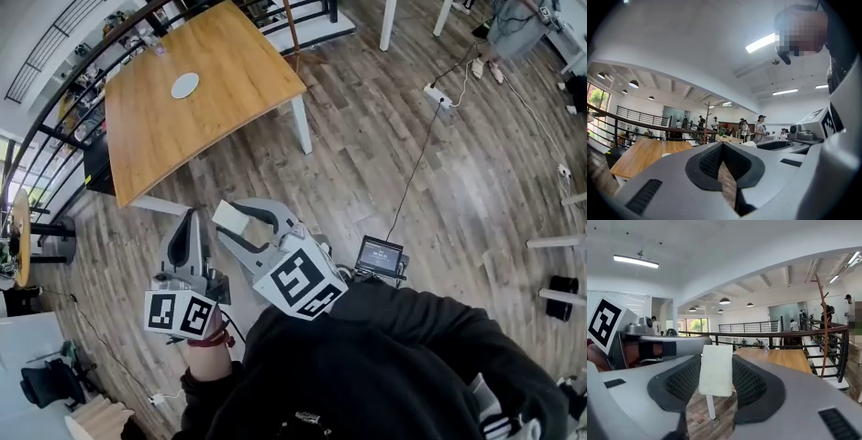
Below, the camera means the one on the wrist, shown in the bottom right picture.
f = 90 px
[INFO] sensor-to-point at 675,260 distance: 7.9 feet
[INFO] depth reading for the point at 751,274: 5.0 feet
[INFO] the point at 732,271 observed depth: 5.5 feet
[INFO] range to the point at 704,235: 5.6 feet
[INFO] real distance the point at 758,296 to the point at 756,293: 0.9 feet
